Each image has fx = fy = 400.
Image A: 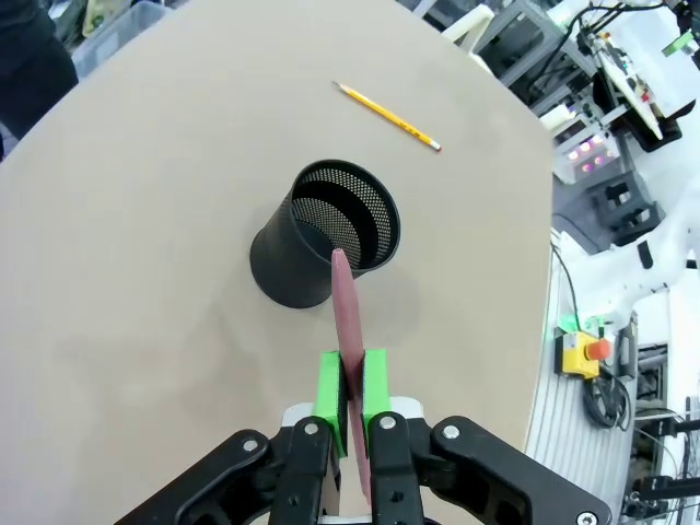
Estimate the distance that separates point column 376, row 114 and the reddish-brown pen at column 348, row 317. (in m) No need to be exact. ~0.38 m
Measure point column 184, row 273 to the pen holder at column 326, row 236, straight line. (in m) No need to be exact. It comes to 0.12 m.
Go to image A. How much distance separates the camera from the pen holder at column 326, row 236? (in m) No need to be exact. I'd estimate 0.33 m.
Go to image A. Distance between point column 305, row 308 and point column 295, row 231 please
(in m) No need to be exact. It's about 0.11 m.
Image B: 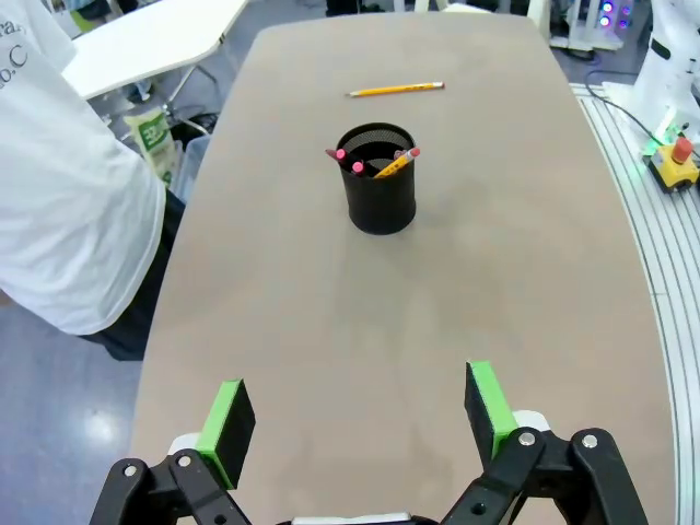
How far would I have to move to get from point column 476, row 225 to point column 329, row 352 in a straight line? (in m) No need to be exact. It comes to 0.22 m.
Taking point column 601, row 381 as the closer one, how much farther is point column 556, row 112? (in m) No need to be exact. 0.18 m, approximately.
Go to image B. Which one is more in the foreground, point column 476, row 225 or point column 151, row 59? Point column 476, row 225 is nearer the lens.
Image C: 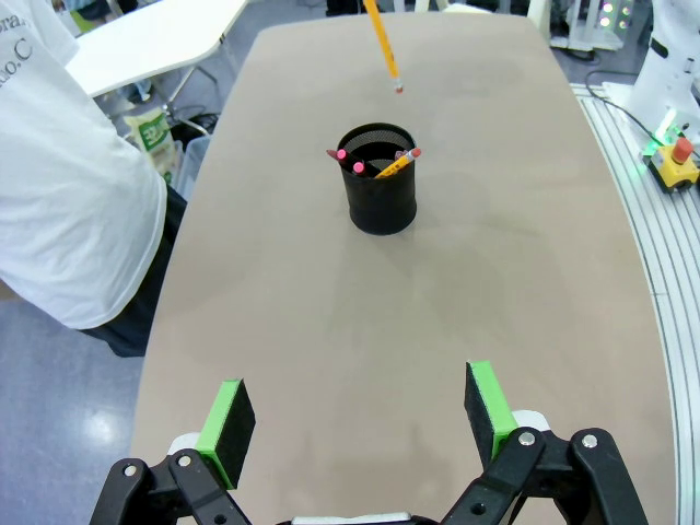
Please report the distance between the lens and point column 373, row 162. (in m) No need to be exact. Looks like 0.44 m.
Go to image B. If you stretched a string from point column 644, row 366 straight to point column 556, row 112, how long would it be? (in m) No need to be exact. That's roughly 0.40 m.
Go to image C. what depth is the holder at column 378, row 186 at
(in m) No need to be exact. I'd say 0.39 m.
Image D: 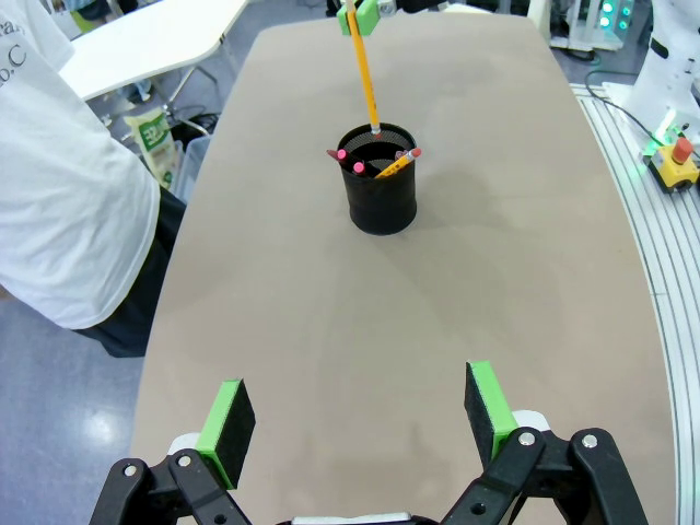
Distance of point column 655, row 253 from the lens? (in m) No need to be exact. 0.54 m.
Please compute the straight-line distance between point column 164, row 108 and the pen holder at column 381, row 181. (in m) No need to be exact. 2.25 m
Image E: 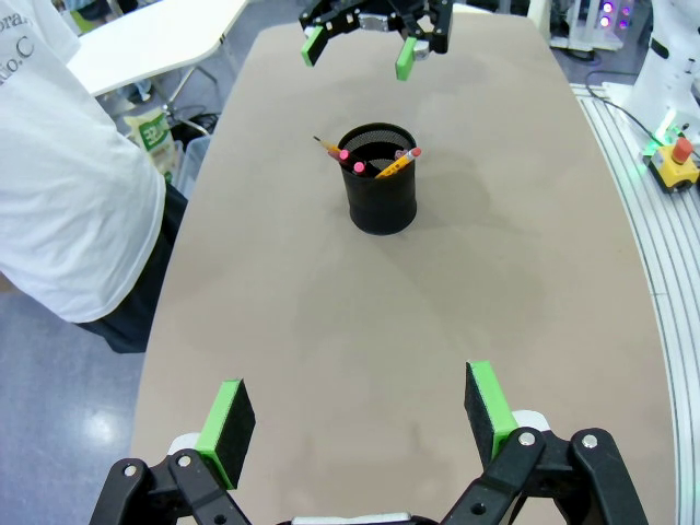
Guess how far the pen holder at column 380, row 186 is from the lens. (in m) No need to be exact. Approximately 0.39 m.
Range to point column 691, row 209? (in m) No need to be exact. The depth is 0.56 m.
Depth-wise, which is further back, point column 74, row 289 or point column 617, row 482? That would be point column 74, row 289.
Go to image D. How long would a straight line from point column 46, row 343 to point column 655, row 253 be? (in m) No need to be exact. Just about 2.37 m.
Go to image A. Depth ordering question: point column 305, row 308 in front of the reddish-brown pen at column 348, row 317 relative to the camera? No
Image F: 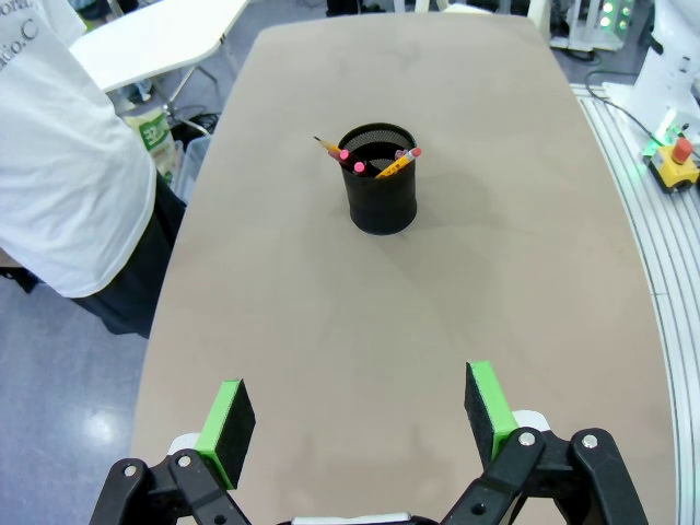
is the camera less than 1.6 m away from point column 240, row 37 No
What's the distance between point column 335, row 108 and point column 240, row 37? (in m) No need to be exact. Best guess: 2.70 m.
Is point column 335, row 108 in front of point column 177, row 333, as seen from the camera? No
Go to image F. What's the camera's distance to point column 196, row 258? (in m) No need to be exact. Its depth is about 0.49 m.
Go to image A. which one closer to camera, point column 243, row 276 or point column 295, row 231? The closer one is point column 295, row 231.
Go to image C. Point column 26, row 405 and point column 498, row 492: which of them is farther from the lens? The more distant is point column 26, row 405.
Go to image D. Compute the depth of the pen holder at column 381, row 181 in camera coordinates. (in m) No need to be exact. The pen holder at column 381, row 181 sits about 0.38 m away.
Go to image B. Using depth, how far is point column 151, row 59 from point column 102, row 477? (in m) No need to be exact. Approximately 1.54 m.
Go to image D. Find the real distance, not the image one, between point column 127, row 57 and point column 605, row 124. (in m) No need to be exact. 1.21 m or so.
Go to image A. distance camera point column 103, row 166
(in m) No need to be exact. I'd estimate 0.28 m.
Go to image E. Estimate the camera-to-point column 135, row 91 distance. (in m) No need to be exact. Estimated at 2.62 m.
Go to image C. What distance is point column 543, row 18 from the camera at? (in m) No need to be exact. The depth is 0.87 m.
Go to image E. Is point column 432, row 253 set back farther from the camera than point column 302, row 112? No
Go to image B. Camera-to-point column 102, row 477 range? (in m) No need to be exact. Estimated at 1.25 m.
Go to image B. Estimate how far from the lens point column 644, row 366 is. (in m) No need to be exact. Around 0.34 m.
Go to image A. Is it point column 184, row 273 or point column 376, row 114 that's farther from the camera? Point column 376, row 114 is farther.
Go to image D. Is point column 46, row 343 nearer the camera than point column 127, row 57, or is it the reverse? I'd say point column 127, row 57.
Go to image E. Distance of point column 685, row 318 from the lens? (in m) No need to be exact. The depth is 0.48 m.
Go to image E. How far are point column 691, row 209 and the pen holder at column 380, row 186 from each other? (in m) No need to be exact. ~0.65 m
